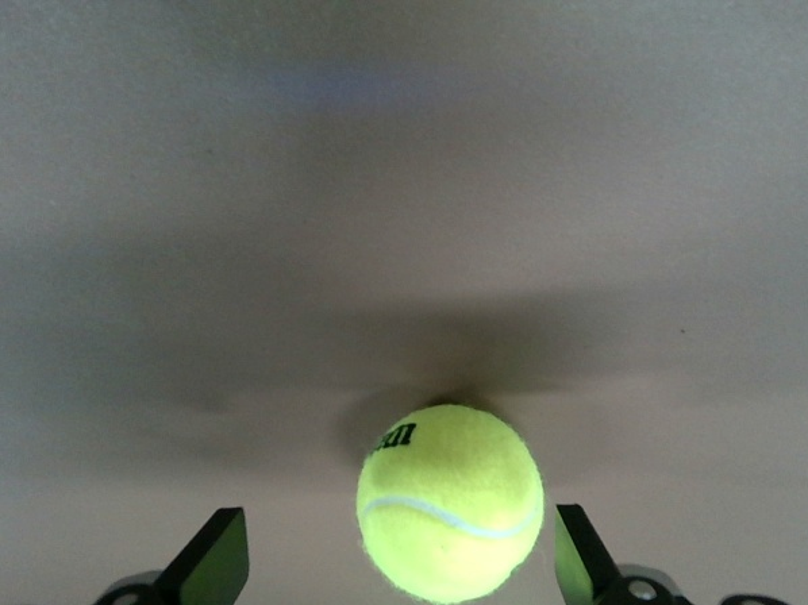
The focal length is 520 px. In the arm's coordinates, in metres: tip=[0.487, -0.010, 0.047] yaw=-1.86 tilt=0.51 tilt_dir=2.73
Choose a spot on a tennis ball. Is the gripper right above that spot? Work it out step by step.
Tennis ball: pixel (449, 486)
Spot straight below the gripper: (402, 507)
Error right in the image: about 0.015 m
Error up in the image: about 0.006 m
Image right, in the arm's axes = (cos(yaw), sin(yaw)) = (cos(-1.86), sin(-1.86)) = (-0.285, -0.958)
Image up, in the arm's axes = (-sin(yaw), cos(yaw)) = (0.958, -0.285)
Move = error right * image right + error up * image up = 0.015 * (-0.285, -0.958) + 0.006 * (0.958, -0.285) = (0.001, -0.016) m
Target = tip + move = (0.487, -0.010) + (0.001, -0.016) = (0.488, -0.026) m
Distance to move = sqrt(0.001^2 + (-0.016)^2) = 0.016 m
Lined up (within 0.02 m)? 0.016 < 0.02, so yes
